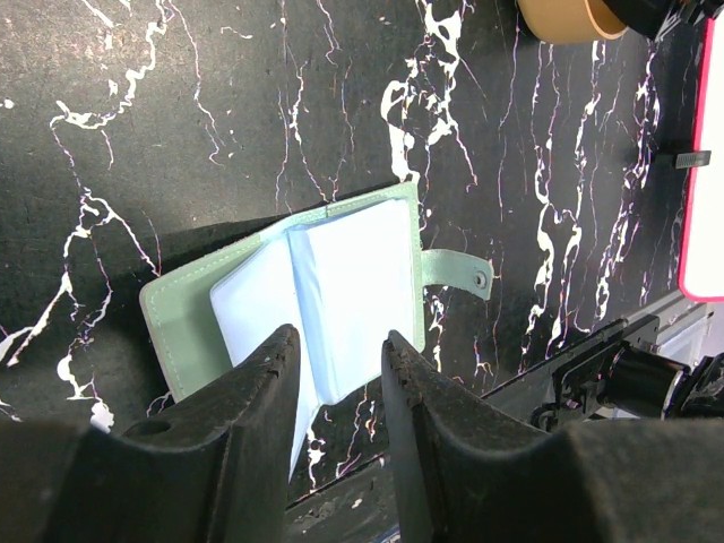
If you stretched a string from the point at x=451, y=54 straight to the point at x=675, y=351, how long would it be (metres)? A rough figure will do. 0.54 metres.
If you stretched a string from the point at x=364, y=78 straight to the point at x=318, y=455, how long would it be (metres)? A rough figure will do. 0.20 metres.
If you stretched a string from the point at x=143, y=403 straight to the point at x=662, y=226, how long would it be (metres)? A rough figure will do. 0.51 metres.
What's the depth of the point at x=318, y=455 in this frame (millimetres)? 268 millimetres.
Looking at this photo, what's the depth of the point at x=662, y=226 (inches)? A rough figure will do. 20 inches.
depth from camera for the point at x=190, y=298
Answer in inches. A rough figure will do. 7 inches.
